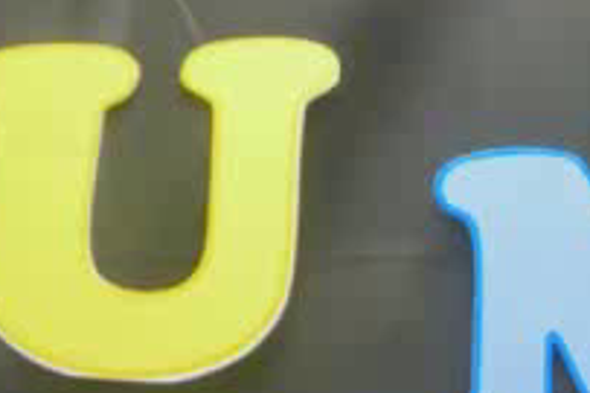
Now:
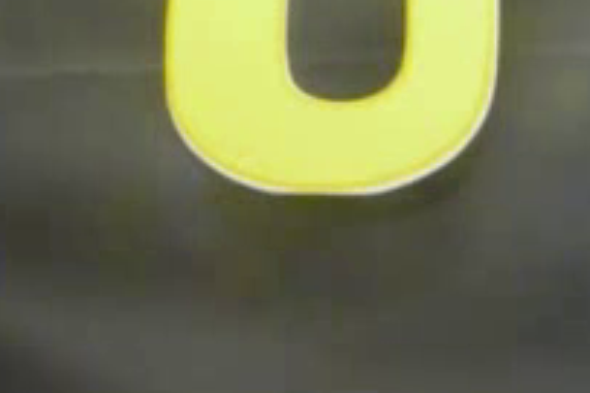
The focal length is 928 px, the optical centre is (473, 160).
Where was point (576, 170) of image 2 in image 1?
[375, 363]
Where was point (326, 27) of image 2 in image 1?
[130, 217]
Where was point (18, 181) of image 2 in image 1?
out of view
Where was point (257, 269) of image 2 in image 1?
out of view
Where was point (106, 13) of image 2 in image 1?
out of view
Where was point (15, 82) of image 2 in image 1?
out of view
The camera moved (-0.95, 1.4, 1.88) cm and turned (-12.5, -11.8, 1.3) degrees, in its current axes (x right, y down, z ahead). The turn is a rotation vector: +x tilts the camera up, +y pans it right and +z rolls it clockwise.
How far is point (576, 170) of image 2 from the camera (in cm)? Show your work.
Same point in image 1: (375, 363)
Lens distortion: too large to triangulate
Depth ≈ 75.8 cm
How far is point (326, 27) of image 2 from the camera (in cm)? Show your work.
Same point in image 1: (130, 217)
Lens distortion: too large to triangulate
Depth ≈ 78.9 cm
